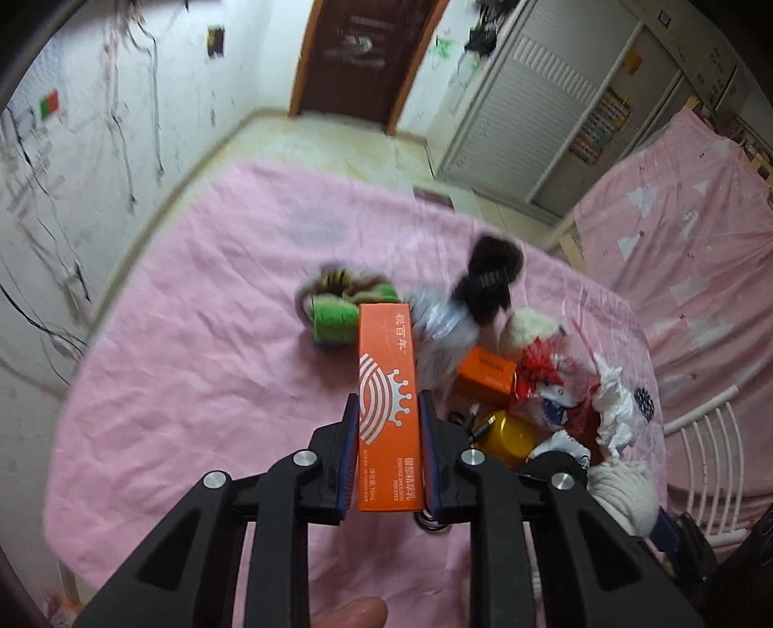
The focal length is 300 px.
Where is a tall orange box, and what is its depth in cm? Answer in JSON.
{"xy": [390, 443], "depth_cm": 10.3}
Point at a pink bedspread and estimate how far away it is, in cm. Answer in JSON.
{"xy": [202, 374], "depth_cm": 14.2}
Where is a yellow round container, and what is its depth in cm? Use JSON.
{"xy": [511, 441], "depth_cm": 15.7}
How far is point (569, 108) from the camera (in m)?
1.247
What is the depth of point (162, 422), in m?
0.120
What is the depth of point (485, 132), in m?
1.518
